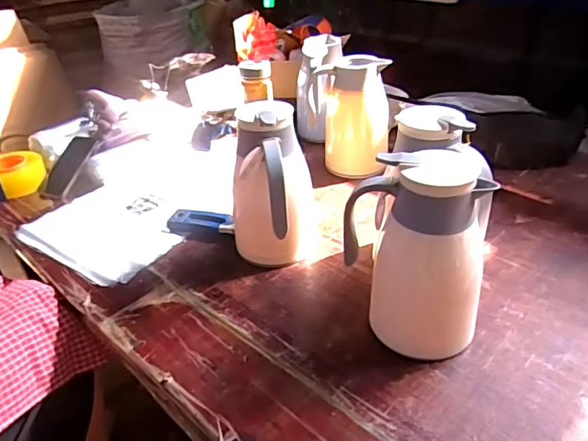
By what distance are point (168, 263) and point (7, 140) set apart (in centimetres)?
168.1

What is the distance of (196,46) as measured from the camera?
2.40 meters

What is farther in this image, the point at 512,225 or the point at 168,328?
the point at 512,225

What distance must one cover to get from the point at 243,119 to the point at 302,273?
0.840ft

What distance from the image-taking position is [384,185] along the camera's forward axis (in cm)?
55.8

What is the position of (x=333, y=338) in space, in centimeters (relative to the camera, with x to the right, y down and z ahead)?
(5.4, 16.1, 64.0)

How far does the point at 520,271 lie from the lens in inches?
28.66

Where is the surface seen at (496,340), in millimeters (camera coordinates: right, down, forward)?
(266, 157, 615)

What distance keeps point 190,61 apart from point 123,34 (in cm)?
120.5

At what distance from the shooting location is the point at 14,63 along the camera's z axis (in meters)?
2.03

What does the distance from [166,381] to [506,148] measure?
2.596 feet

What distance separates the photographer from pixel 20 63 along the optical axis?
204.9 centimetres

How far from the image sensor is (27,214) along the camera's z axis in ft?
3.10

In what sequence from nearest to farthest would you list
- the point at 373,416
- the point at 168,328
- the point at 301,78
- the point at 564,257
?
the point at 373,416
the point at 168,328
the point at 564,257
the point at 301,78

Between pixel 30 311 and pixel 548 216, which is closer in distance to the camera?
pixel 30 311

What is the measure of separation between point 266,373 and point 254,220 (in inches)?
9.15

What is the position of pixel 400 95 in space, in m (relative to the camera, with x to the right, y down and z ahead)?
(0.266, -0.312, 1.170)

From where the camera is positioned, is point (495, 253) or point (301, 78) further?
point (301, 78)

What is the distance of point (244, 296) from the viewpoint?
2.345 feet

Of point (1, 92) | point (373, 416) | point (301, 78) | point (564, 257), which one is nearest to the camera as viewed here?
point (373, 416)

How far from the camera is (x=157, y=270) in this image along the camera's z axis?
77.5 centimetres

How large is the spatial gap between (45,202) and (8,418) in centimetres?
47.9

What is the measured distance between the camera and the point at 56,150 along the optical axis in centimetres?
106.5
